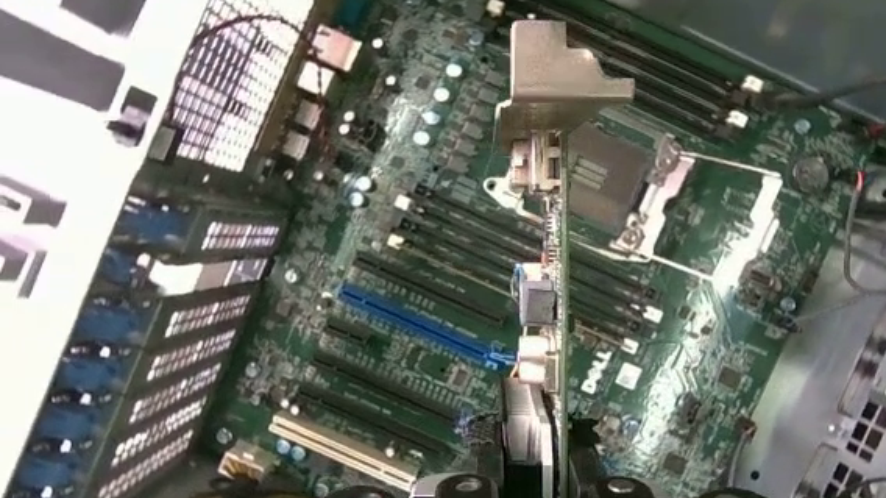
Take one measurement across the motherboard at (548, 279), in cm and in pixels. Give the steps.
Actual size ≈ 29.4 cm
Opposite edges: (286, 176), (772, 367)
Size in pixels = √((772 - 286)² + (367 - 176)²) = 522 px
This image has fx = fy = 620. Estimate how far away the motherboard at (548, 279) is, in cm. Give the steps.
Distance from the camera = focal length × actual size / size in pixels = 620 × 29.4 / 522 = 34.9 cm
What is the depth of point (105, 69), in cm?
34.8
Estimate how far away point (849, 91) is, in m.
0.28
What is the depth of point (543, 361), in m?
0.15
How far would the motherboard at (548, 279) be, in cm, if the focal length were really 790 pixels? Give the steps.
Distance from the camera = focal length × actual size / size in pixels = 790 × 29.4 / 522 = 44.5 cm
